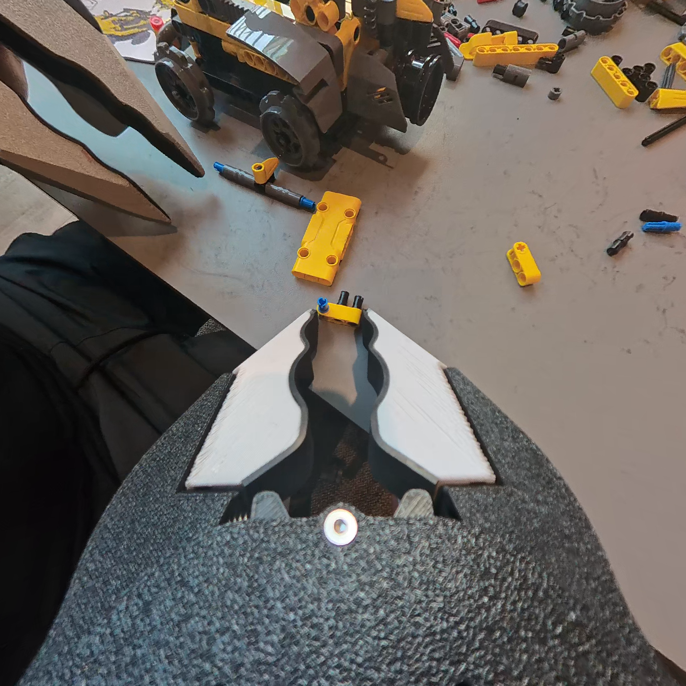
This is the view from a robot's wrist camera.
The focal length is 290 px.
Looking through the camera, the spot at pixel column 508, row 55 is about 20.2 cm away.
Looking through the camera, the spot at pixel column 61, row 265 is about 28.9 cm away.
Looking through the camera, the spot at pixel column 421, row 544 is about 4.9 cm away.
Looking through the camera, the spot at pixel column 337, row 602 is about 4.3 cm away.
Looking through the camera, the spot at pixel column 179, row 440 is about 7.2 cm away.
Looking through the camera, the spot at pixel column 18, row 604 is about 15.1 cm away.
